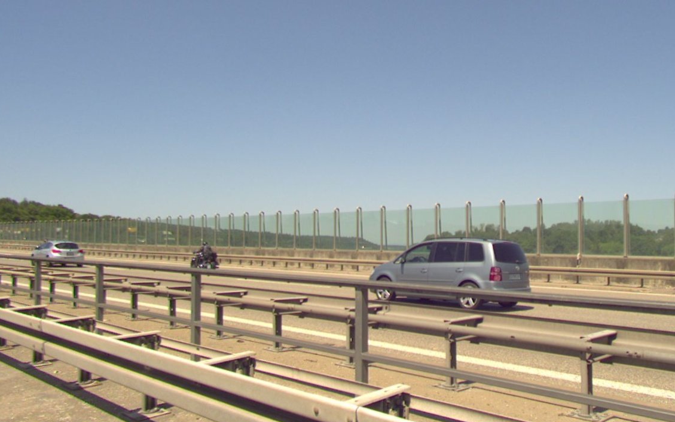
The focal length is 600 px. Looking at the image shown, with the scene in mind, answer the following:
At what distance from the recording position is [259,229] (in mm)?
42314

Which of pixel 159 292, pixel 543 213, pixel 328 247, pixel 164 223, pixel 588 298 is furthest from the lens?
pixel 164 223

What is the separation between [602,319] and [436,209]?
18.5m

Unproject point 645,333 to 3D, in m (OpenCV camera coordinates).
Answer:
(5.39, 2.10, 9.83)

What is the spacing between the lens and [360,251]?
34.7 meters

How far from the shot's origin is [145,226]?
56.0 m

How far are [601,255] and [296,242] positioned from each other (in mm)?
29593

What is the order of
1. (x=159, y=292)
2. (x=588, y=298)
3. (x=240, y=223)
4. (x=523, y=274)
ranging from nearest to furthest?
(x=159, y=292), (x=588, y=298), (x=523, y=274), (x=240, y=223)

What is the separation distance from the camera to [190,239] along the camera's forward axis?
50044 millimetres

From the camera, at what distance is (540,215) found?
84.5ft

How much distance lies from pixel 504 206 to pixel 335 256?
12.0m

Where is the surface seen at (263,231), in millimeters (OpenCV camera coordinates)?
(-5004, 1383, 42386)

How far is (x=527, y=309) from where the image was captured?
1204cm

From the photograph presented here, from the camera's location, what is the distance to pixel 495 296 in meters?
12.5

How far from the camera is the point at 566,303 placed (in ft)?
37.2

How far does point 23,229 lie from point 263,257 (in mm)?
54638

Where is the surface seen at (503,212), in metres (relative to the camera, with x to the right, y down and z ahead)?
(7.81, 0.06, 27.28)

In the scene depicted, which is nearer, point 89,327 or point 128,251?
point 89,327

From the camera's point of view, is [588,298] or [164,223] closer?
[588,298]

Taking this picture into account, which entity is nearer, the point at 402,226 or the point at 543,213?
the point at 543,213

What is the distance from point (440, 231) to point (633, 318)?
18219 mm

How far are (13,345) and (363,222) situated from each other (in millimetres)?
27158

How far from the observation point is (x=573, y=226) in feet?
80.7
